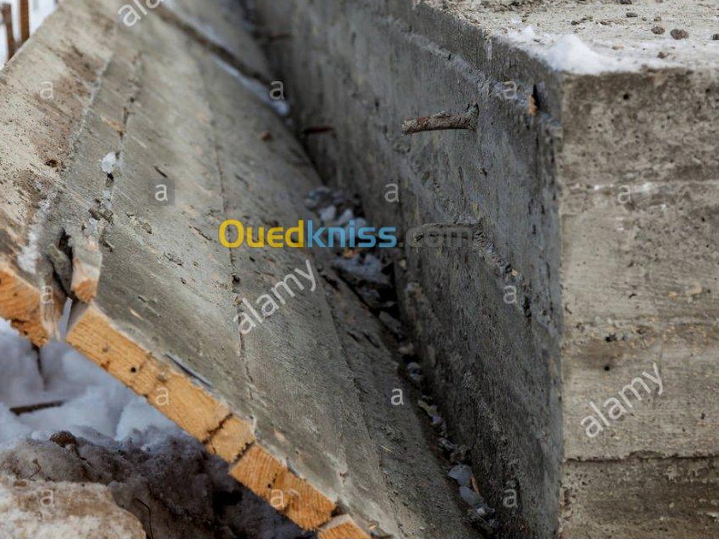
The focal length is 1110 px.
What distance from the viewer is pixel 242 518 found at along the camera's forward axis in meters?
3.84

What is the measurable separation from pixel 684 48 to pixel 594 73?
0.40 meters

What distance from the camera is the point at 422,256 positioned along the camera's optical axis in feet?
15.8

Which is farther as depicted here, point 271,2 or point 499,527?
point 271,2

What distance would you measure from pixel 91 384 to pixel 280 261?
0.98 meters

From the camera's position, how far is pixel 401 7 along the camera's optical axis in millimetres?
4828

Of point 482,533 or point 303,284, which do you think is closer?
point 482,533

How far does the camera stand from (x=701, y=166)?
295 cm

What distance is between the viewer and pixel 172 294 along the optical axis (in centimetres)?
349

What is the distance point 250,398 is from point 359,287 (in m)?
2.38

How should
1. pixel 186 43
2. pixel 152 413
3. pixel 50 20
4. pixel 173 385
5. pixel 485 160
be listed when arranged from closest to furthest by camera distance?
pixel 173 385
pixel 485 160
pixel 152 413
pixel 50 20
pixel 186 43

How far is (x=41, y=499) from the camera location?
3.23 m

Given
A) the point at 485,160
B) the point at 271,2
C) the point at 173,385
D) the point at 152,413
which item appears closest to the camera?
the point at 173,385

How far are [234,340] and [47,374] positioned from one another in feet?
5.11

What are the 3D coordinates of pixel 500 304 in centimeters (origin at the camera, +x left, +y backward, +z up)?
(-45, -359, -11)

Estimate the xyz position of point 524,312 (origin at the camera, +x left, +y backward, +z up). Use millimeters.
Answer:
(-491, -3330, -127)

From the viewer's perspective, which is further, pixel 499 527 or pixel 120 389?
pixel 120 389

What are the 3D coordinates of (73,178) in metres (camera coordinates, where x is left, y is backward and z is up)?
(0.96, -3.73, 0.31)

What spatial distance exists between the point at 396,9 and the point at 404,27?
0.18m

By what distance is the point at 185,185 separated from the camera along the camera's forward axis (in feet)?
15.7

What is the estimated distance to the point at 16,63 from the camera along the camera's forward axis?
438cm

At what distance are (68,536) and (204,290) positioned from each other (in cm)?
99

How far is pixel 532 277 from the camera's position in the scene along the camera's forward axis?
10.6 feet
